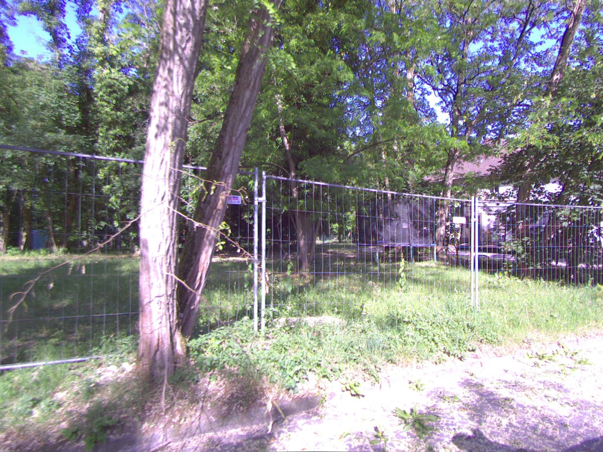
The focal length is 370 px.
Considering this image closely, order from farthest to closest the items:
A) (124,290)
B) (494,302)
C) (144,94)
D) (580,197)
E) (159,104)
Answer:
1. (580,197)
2. (124,290)
3. (494,302)
4. (144,94)
5. (159,104)

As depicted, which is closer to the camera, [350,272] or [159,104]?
[159,104]

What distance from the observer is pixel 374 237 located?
50.8 ft

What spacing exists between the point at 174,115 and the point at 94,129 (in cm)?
2409

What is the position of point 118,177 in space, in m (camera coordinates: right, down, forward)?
(-9.44, -2.43, 19.60)

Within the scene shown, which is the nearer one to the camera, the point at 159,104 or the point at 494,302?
the point at 159,104

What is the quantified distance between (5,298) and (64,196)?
19374mm

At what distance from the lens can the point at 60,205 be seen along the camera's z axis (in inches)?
853

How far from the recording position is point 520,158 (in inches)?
407

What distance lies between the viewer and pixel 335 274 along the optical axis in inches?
441

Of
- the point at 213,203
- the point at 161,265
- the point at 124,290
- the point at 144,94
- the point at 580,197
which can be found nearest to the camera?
the point at 144,94

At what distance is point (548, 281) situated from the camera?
8.52 metres

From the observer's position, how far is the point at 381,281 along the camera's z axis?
9.64 meters

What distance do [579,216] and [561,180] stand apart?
1.02m

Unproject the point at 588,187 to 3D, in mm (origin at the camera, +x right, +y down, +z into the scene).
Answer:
(6393, -828, 7997)

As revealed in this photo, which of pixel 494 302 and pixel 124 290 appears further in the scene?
pixel 124 290

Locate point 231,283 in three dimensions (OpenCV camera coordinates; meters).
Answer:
(-1.61, 1.28, 8.69)

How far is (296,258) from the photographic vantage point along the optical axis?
1165 cm

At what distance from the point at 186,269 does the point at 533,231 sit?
9.99 m

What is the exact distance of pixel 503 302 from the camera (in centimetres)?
577

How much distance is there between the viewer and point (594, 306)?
5.92 meters

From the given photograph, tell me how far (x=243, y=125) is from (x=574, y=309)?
5864 mm

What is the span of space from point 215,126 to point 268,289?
15.9 ft
